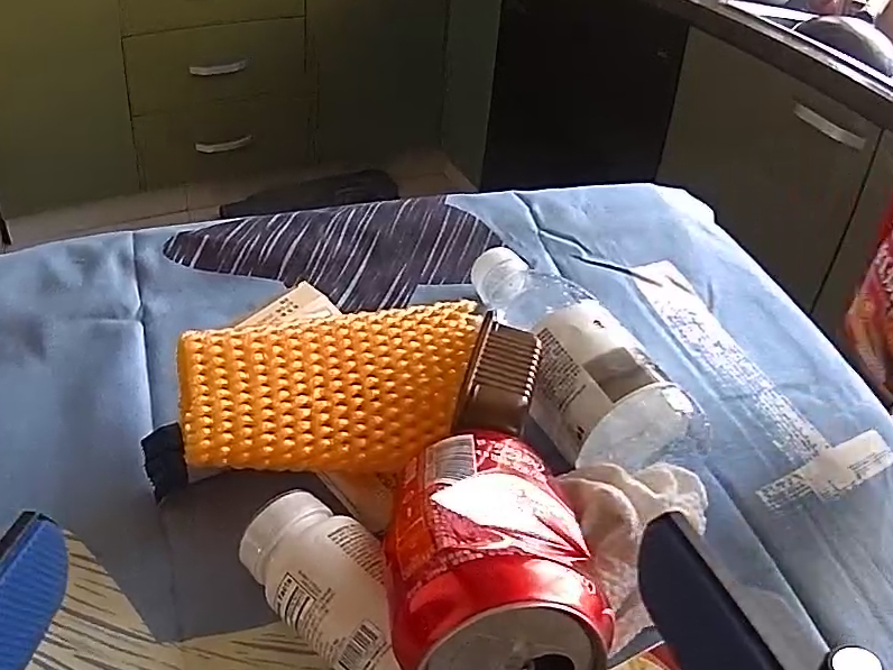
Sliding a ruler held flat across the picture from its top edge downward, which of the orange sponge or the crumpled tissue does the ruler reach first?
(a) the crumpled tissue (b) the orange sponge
b
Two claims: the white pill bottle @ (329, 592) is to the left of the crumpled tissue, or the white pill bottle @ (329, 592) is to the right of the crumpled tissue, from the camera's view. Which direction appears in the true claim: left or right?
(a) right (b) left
b
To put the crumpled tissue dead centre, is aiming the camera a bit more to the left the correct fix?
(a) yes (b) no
b
